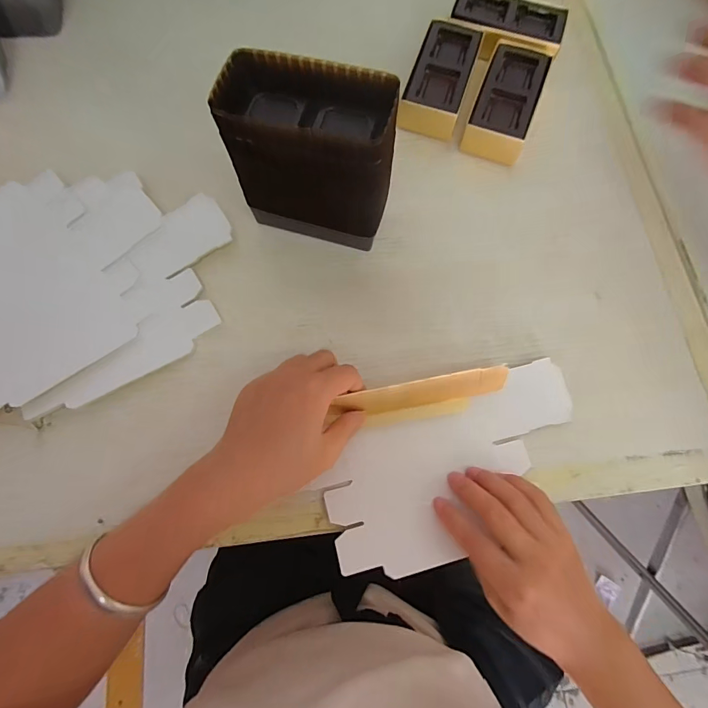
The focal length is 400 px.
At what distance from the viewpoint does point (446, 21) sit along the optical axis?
0.398 m

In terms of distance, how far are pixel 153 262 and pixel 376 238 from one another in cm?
19.6

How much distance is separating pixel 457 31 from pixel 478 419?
14.96 inches

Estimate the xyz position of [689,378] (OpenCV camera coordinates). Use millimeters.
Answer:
(278, 21, 329)

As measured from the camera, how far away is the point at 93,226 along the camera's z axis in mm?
345

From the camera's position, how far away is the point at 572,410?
1.032ft

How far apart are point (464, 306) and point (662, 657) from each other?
111.7 centimetres

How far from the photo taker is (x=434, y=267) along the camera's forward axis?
35.4 cm

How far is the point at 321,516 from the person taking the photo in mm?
292

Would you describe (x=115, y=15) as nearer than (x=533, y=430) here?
No

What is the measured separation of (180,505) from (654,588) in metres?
0.865

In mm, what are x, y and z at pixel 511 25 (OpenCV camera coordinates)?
(158, -330, 400)

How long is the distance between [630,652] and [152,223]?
474 mm

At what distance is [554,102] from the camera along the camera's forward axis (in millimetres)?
409

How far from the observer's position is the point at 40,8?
41.0cm

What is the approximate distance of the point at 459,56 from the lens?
1.269 ft

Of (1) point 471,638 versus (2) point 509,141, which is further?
(1) point 471,638

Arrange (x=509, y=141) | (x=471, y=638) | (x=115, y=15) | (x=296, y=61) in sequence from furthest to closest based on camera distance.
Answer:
(x=115, y=15)
(x=471, y=638)
(x=509, y=141)
(x=296, y=61)

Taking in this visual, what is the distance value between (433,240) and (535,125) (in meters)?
0.172

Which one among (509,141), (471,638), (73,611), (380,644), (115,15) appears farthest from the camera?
(115,15)

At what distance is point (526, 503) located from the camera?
0.886 feet

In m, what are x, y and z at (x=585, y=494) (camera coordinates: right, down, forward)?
(0.175, 0.107, 0.301)

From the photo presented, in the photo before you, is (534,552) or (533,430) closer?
(534,552)
